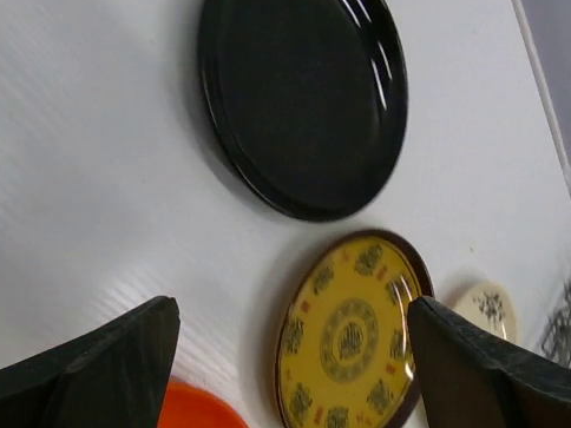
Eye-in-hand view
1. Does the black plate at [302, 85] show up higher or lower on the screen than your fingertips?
In the picture, the black plate at [302, 85] appears higher than the fingertips.
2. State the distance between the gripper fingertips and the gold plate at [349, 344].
approx 15.4 cm
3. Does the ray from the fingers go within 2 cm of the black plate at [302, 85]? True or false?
true
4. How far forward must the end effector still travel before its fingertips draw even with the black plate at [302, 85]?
14.6 cm along the approach axis.
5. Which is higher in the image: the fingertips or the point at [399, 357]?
In the image, the fingertips appear higher than the point at [399, 357].
